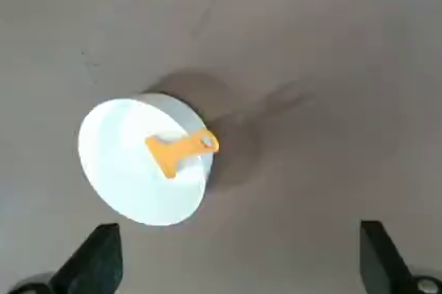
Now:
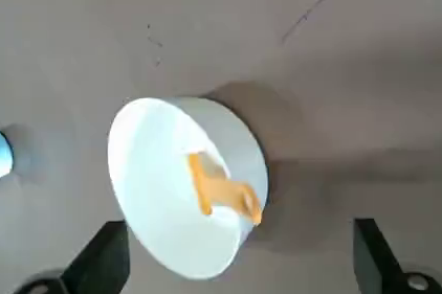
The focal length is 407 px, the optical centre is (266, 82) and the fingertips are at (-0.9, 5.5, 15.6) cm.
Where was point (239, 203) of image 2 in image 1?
[200, 145]
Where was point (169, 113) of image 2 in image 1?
[125, 108]
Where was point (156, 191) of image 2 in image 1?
[127, 176]
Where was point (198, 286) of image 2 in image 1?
[175, 234]
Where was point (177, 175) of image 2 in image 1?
[140, 159]
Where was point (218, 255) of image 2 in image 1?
[188, 201]
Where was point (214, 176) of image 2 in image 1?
[172, 143]
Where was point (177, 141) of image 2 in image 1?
[135, 132]
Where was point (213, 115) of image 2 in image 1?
[161, 99]
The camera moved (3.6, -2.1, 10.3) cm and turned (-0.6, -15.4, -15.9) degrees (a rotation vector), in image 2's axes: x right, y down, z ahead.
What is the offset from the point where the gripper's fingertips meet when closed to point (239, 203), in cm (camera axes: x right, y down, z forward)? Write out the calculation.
Same point in image 1: (200, 145)
Lens distortion: small
With the camera's turn undone = (200, 145) rotated by (0.6, 15.4, 15.9) degrees = (295, 135)
Shift in y = 135 - 203 = -68 px
Pixels from centre = 135 - 82 = 53 px
Depth = (focal length * move down - pixels from centre * move ahead) / shift = (407 * (-2.1) - 53 * 10.3) / (-68) = (-854.7 - 545.9) / (-68) = -1400.6 / (-68) = 20.6 cm
Right of the camera = (x - centre x) * depth / focal length = (239 - 266) * 20.6 / 407 = -1.4 cm
Down from the camera = (y - centre y) * depth / focal length = (203 - 82) * 20.6 / 407 = 6.1 cm
Offset = (right, down, depth) - fingertips = (-1.4, 6.1, 20.6) - (-0.9, 5.5, 15.6) = (-0.5, 0.6, 5.0) cm
If I closed now, would that point be between the fingertips? no
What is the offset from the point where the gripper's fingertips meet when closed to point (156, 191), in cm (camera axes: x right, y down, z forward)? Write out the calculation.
Same point in image 1: (127, 176)
Lens distortion: small
With the camera's turn undone = (127, 176) rotated by (0.6, 15.4, 15.9) degrees = (222, 142)
Shift in x = 222 - 156 = 66 px
Pixels from centre = 222 - 266 = -44 px
Depth = (focal length * move right - pixels from centre * move ahead) / shift = (407 * 3.6 - (-44) * 10.3) / 66 = (1465.2 - (-453.2)) / 66 = 1918.4 / 66 = 29.1 cm
Right of the camera = (x - centre x) * depth / focal length = (156 - 266) * 29.1 / 407 = -7.9 cm
Down from the camera = (y - centre y) * depth / focal length = (191 - 82) * 29.1 / 407 = 7.8 cm
Offset = (right, down, depth) - fingertips = (-7.9, 7.8, 29.1) - (-0.9, 5.5, 15.6) = (-7.0, 2.3, 13.5) cm
If I closed now, would that point be between the fingertips? no
